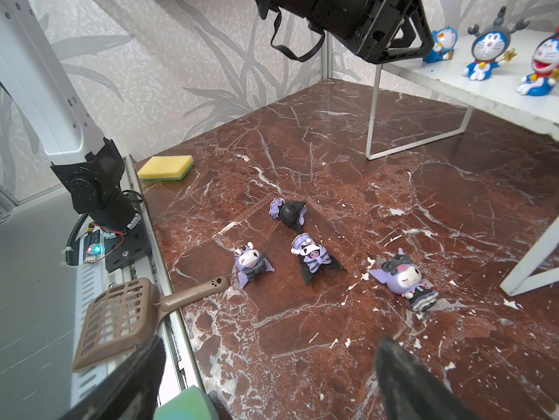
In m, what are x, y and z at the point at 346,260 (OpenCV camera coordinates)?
(0.089, 0.065, 0.328)

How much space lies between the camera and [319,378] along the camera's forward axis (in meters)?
0.236

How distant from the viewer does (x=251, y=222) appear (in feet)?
1.324

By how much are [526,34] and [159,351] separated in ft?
1.740

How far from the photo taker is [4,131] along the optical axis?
50.3cm

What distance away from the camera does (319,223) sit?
0.381 m

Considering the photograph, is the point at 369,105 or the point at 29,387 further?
the point at 369,105

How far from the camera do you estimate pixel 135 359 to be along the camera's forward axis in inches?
2.97

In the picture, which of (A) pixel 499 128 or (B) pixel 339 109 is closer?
(A) pixel 499 128

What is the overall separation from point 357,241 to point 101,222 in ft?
1.371

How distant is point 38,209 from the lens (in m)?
0.530

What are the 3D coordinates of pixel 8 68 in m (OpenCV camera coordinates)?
(-0.298, -0.146, 0.243)

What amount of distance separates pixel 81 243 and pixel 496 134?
810mm

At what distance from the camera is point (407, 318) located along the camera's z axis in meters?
0.266

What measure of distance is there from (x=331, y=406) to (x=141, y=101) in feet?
2.427

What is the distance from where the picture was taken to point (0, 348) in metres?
0.295

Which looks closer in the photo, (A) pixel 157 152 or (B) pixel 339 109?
(B) pixel 339 109

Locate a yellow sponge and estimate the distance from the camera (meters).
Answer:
(165, 167), 0.539 meters
